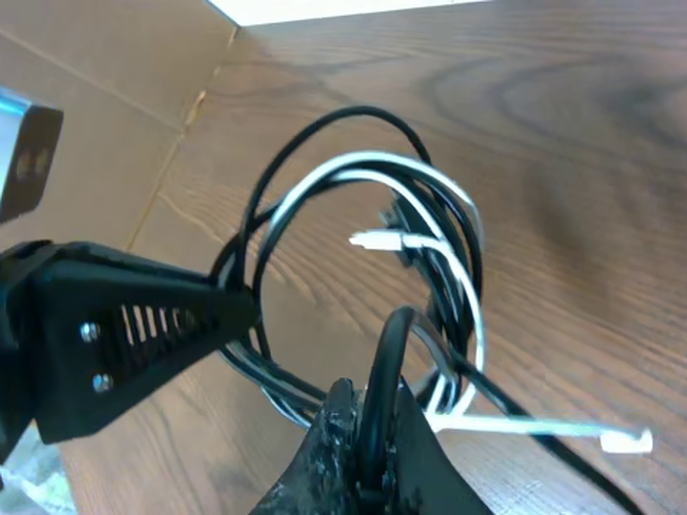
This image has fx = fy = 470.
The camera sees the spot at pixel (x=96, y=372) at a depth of 0.176 metres.
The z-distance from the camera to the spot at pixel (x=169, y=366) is 0.190 metres.
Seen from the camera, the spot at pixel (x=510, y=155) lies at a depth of 0.384 metres.
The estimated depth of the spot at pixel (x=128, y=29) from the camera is 0.756 metres.
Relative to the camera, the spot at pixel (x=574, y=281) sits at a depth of 0.317 metres.
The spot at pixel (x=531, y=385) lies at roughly 0.314 metres from the camera.
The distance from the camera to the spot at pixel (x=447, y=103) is 0.449 metres.
